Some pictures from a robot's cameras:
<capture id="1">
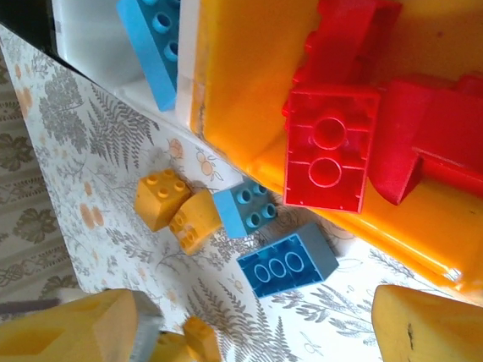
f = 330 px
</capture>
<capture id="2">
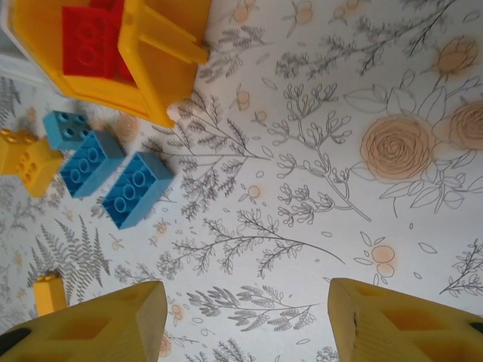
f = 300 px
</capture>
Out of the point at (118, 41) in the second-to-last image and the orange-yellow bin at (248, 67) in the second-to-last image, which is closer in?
Comparing how far the point at (118, 41) in the second-to-last image and the orange-yellow bin at (248, 67) in the second-to-last image are from the camera, the nearer is the orange-yellow bin at (248, 67) in the second-to-last image.
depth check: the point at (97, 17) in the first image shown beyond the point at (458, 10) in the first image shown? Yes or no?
Yes.
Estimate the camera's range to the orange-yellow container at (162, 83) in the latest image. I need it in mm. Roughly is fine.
From the lens, the orange-yellow container at (162, 83) in the latest image is about 199 millimeters away.
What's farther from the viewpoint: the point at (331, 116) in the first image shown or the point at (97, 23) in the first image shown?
Comparing the point at (97, 23) in the first image shown and the point at (331, 116) in the first image shown, the more distant object is the point at (97, 23) in the first image shown.
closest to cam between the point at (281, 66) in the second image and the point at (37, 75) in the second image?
Of the two, the point at (281, 66) in the second image and the point at (37, 75) in the second image, the one nearest the camera is the point at (281, 66) in the second image.
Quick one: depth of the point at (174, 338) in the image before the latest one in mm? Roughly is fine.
By my estimate, the point at (174, 338) in the image before the latest one is 307 millimeters from the camera.
